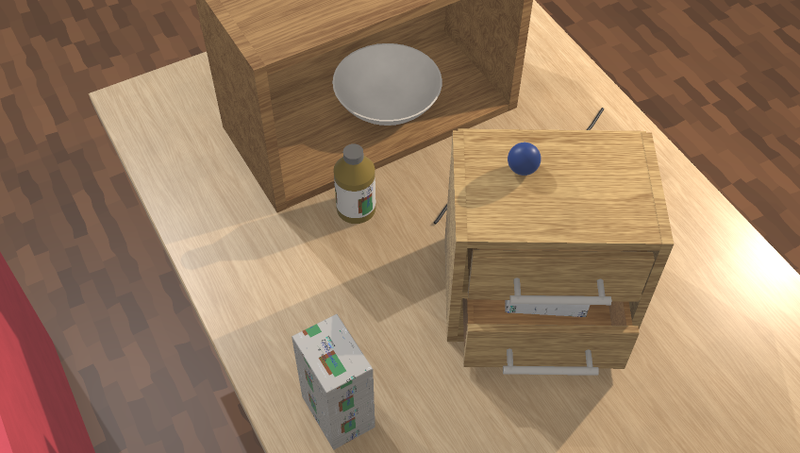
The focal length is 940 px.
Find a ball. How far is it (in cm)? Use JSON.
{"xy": [524, 159], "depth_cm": 118.9}
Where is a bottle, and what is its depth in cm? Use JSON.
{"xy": [355, 186], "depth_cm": 140.7}
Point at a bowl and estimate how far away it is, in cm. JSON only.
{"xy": [387, 83], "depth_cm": 163.6}
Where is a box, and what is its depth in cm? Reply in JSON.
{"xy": [335, 380], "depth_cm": 113.3}
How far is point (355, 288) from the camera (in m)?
1.41
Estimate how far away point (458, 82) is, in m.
1.65
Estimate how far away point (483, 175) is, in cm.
122.2
